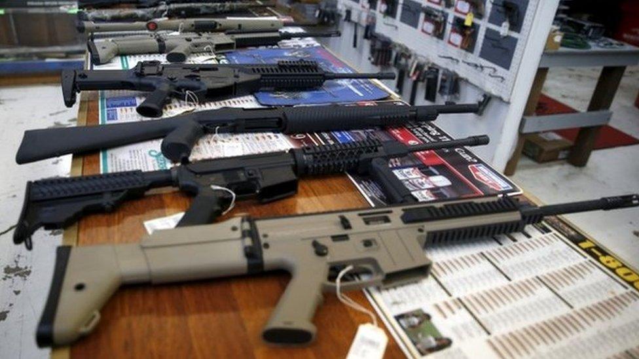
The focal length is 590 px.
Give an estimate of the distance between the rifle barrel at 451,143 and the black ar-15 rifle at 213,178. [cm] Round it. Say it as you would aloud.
Forty-nine centimetres.
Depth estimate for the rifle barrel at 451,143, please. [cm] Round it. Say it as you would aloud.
One hundred twenty centimetres.
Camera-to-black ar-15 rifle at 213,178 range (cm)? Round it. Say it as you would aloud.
One hundred three centimetres.
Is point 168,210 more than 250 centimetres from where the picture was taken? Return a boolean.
False
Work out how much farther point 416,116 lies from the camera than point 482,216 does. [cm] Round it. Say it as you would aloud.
Thirty-six centimetres.
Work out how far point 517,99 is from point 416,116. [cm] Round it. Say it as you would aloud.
Fifty-eight centimetres.
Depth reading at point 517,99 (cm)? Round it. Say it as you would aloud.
One hundred seventy-six centimetres.
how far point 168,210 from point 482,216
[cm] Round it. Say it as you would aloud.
Fifty-three centimetres.
